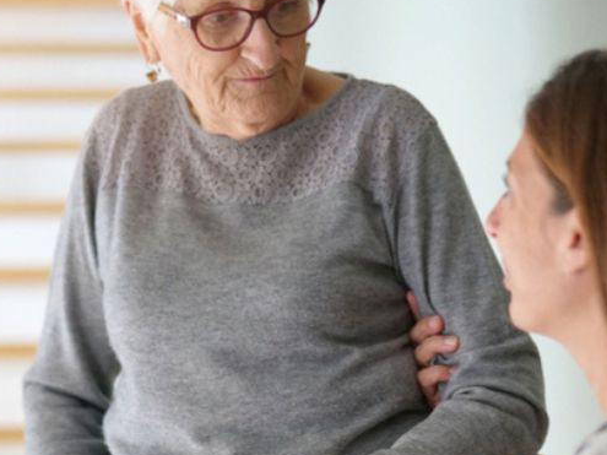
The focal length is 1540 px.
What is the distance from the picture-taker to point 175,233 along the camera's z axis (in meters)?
1.48

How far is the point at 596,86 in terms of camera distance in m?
1.09

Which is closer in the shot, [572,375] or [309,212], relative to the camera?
[309,212]

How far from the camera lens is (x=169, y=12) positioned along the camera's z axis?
1477 mm

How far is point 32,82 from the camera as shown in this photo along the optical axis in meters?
5.37

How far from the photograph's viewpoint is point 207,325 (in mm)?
1429

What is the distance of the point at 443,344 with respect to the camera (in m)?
1.41

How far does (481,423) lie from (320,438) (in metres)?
0.15

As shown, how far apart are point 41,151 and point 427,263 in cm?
345

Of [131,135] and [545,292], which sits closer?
[545,292]

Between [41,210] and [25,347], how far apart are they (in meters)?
0.61

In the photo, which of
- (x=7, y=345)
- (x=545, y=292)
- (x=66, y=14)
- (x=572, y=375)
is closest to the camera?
(x=545, y=292)

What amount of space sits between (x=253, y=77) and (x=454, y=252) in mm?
252

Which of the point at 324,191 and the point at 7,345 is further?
the point at 7,345

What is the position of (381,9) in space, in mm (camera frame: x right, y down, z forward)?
(154, -429, 3043)

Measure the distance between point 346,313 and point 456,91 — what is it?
45.5 inches

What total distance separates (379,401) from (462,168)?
47.0 inches

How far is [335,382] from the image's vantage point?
1406mm

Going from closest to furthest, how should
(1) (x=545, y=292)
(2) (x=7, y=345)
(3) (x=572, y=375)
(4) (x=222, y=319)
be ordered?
(1) (x=545, y=292) < (4) (x=222, y=319) < (3) (x=572, y=375) < (2) (x=7, y=345)

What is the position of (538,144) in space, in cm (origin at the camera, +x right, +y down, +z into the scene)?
(17, -6, 112)

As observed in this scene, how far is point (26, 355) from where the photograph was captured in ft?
13.0

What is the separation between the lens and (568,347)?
113cm

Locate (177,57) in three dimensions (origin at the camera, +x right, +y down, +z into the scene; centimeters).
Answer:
(-12, -17, 150)
